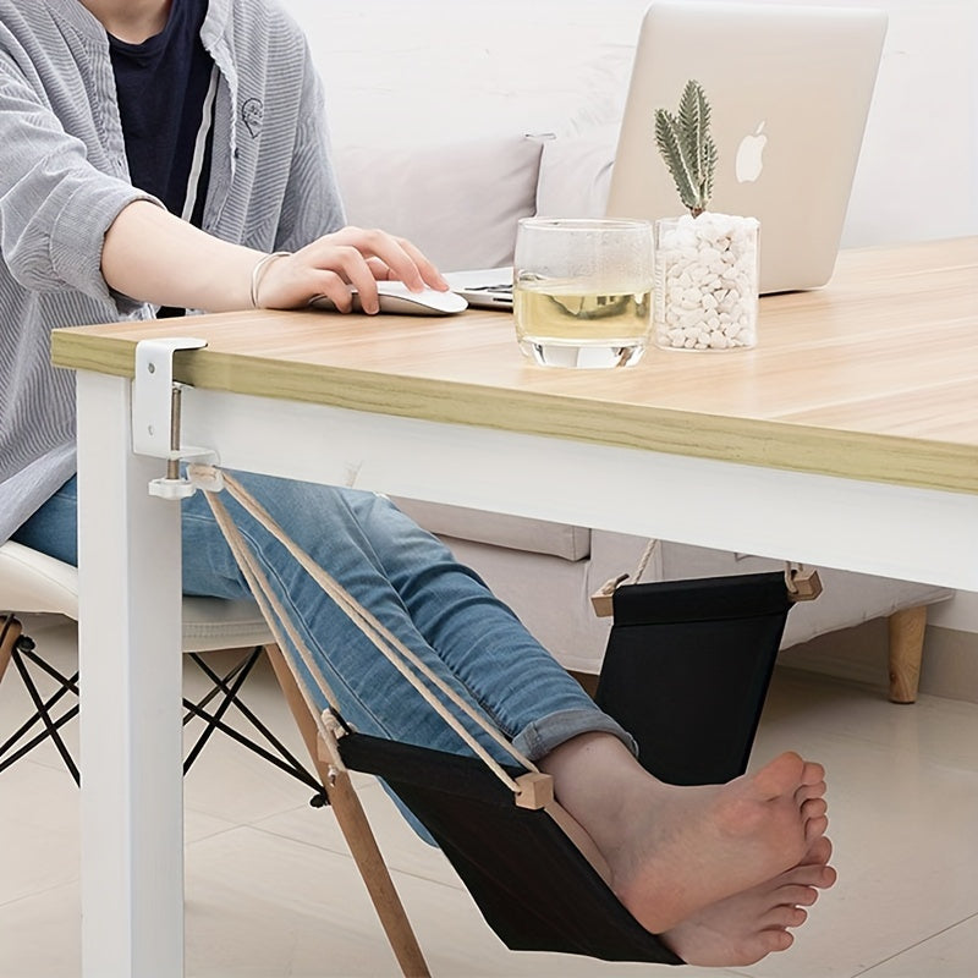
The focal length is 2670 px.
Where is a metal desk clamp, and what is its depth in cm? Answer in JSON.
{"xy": [163, 413], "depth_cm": 169.5}
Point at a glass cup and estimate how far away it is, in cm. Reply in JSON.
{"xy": [583, 291], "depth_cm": 165.8}
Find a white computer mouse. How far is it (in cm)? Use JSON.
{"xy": [404, 301], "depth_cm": 188.2}
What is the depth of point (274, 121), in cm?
247.1
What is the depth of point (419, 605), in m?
2.072
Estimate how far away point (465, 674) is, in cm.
200.2
